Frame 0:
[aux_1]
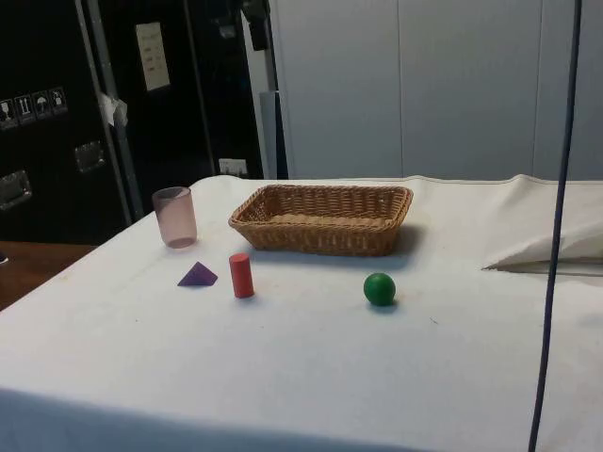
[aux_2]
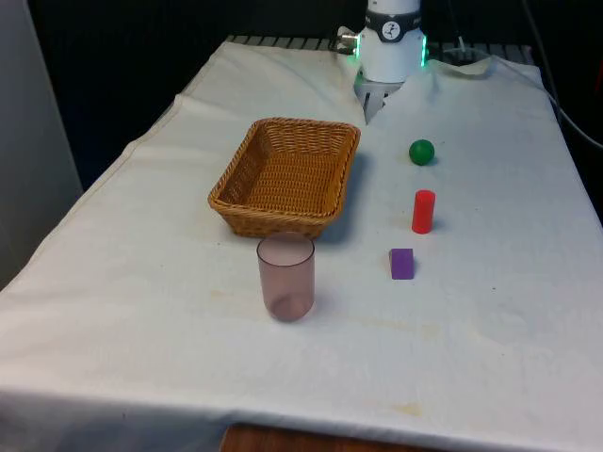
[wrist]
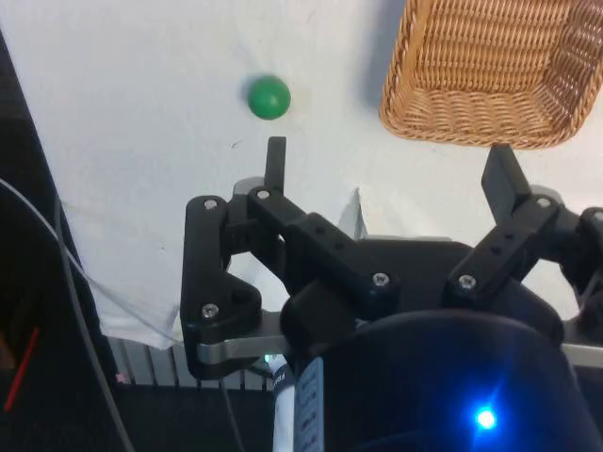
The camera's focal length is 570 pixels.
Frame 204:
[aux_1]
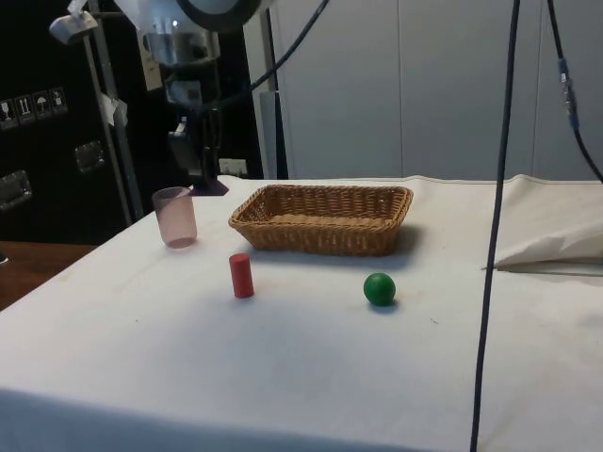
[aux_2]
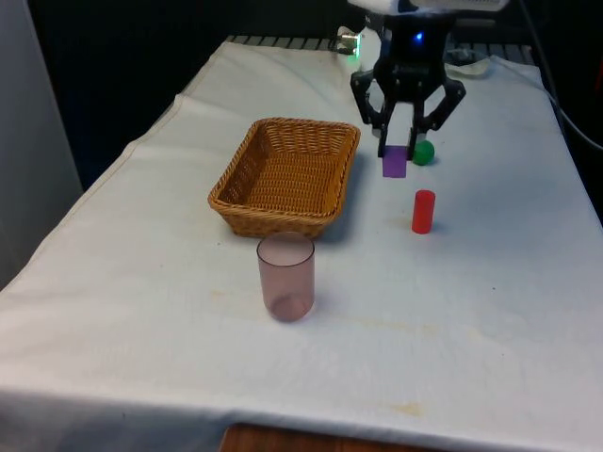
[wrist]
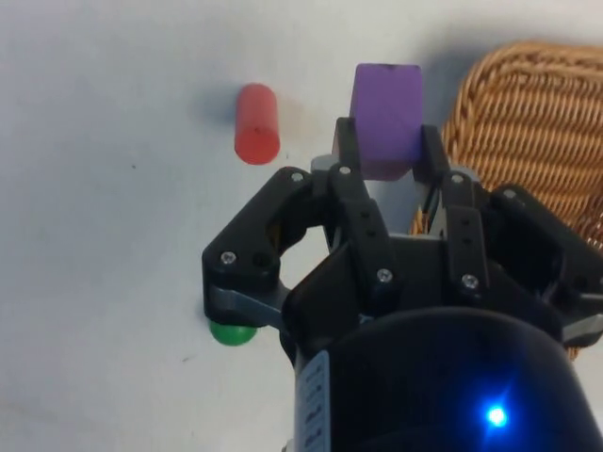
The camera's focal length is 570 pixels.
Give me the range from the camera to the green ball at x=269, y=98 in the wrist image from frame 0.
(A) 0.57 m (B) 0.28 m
(A) 0.57 m
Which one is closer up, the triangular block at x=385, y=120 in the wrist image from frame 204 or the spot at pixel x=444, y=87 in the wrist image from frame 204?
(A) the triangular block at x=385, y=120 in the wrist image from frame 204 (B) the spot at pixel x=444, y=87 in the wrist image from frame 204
(A) the triangular block at x=385, y=120 in the wrist image from frame 204
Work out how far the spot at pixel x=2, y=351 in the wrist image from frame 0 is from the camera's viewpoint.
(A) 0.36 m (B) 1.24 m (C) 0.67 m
(B) 1.24 m
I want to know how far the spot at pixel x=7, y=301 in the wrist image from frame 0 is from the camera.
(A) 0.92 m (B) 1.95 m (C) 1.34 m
(C) 1.34 m
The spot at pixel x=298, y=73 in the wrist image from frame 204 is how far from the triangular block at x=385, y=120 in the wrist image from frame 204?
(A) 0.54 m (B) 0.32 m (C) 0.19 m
(C) 0.19 m
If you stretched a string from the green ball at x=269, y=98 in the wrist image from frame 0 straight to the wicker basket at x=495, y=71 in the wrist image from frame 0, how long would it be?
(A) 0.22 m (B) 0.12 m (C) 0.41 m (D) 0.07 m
(A) 0.22 m
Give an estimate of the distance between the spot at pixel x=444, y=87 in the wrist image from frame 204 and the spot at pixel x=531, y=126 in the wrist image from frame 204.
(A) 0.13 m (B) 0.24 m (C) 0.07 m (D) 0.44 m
(C) 0.07 m
